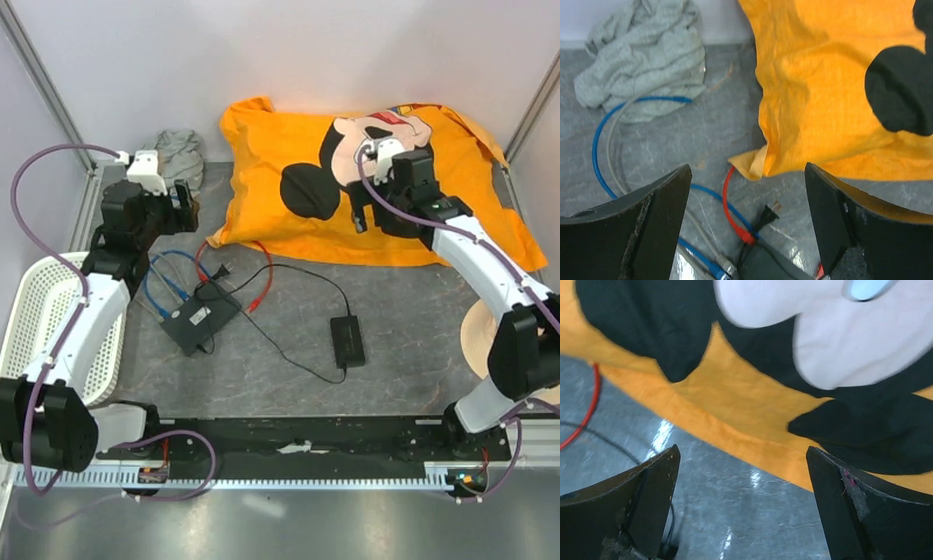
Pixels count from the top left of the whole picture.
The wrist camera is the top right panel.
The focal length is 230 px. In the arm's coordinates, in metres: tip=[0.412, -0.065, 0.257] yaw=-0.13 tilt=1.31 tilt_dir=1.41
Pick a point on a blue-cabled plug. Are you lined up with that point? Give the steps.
Blue-cabled plug: pixel (712, 267)
Spot straight below the gripper: (732, 215)
Error right in the picture ≈ -0.026 m
Error up in the picture ≈ -0.075 m
Picture right, in the arm's axes = (cos(yaw), sin(yaw)) = (cos(-0.13), sin(-0.13)) = (0.992, -0.130)
Picture up, in the arm's axes = (-sin(yaw), cos(yaw)) = (0.130, 0.992)
Move = error right * picture right + error up * picture up = -0.026 * (0.992, -0.130) + (-0.075) * (0.130, 0.992) = (-0.036, -0.071) m
New position = tip + move = (0.412, -0.065) + (-0.036, -0.071) = (0.376, -0.136) m
Distance to move = sqrt((-0.036)^2 + (-0.071)^2) = 0.080 m
Lined up (within 0.02 m)? 0.080 >= 0.02, so no
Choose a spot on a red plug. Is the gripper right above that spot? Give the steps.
Red plug: pixel (747, 235)
Spot straight below the gripper: (732, 215)
Error right in the picture ≈ 0.024 m
Error up in the picture ≈ -0.033 m
Picture right, in the arm's axes = (cos(yaw), sin(yaw)) = (cos(-0.13), sin(-0.13)) = (0.992, -0.130)
Picture up, in the arm's axes = (-sin(yaw), cos(yaw)) = (0.130, 0.992)
Move = error right * picture right + error up * picture up = 0.024 * (0.992, -0.130) + (-0.033) * (0.130, 0.992) = (0.020, -0.036) m
New position = tip + move = (0.412, -0.065) + (0.020, -0.036) = (0.432, -0.101) m
Distance to move = sqrt(0.020^2 + (-0.036)^2) = 0.041 m
Lined up (within 0.02 m)? 0.041 >= 0.02, so no
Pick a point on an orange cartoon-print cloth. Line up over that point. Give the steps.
Orange cartoon-print cloth: pixel (822, 93)
Spot straight below the gripper: (732, 215)
Error right in the picture ≈ 0.117 m
Error up in the picture ≈ 0.146 m
Picture right, in the arm's axes = (cos(yaw), sin(yaw)) = (cos(-0.13), sin(-0.13)) = (0.992, -0.130)
Picture up, in the arm's axes = (-sin(yaw), cos(yaw)) = (0.130, 0.992)
Move = error right * picture right + error up * picture up = 0.117 * (0.992, -0.130) + 0.146 * (0.130, 0.992) = (0.135, 0.130) m
New position = tip + move = (0.412, -0.065) + (0.135, 0.130) = (0.547, 0.065) m
Distance to move = sqrt(0.135^2 + 0.130^2) = 0.187 m
Lined up before the move (within 0.02 m)? 0.187 >= 0.02, so no
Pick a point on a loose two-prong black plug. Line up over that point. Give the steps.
Loose two-prong black plug: pixel (767, 216)
Spot straight below the gripper: (732, 215)
Error right in the picture ≈ 0.056 m
Error up in the picture ≈ -0.005 m
Picture right, in the arm's axes = (cos(yaw), sin(yaw)) = (cos(-0.13), sin(-0.13)) = (0.992, -0.130)
Picture up, in the arm's axes = (-sin(yaw), cos(yaw)) = (0.130, 0.992)
Move = error right * picture right + error up * picture up = 0.056 * (0.992, -0.130) + (-0.005) * (0.130, 0.992) = (0.055, -0.012) m
New position = tip + move = (0.412, -0.065) + (0.055, -0.012) = (0.467, -0.077) m
Distance to move = sqrt(0.055^2 + (-0.012)^2) = 0.056 m
Lined up before the move (within 0.02 m)? 0.056 >= 0.02, so no
